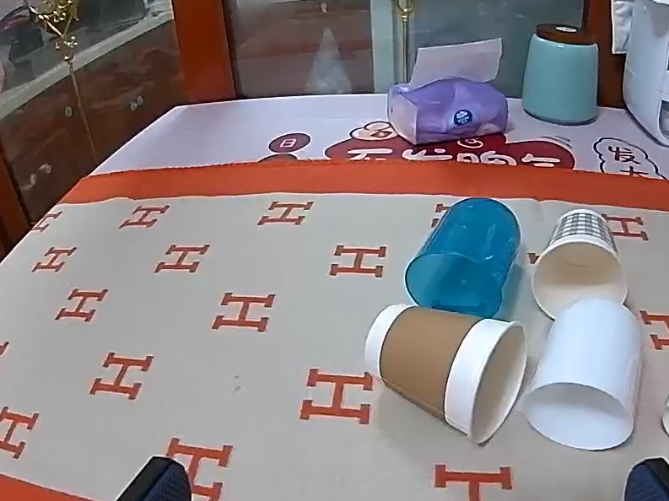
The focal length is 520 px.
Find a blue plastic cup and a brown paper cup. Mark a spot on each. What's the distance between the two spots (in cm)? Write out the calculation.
Blue plastic cup: at (458, 272), depth ≈ 35.9 cm
Brown paper cup: at (458, 367), depth ≈ 27.8 cm
Difference across the image ≈ 5.9 cm
Depth difference = 35.9 - 27.8 = 8.1 cm
Straight-line distance = √(difference across the image² + depth difference²) = √(5.9² + 8.1²) = 10.0 cm
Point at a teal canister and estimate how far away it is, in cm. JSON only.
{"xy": [562, 54], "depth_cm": 61.7}
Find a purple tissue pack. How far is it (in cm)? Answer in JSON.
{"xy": [435, 111], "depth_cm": 60.3}
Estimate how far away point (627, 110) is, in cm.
74.5
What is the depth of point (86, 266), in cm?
45.9
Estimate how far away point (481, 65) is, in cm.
60.5
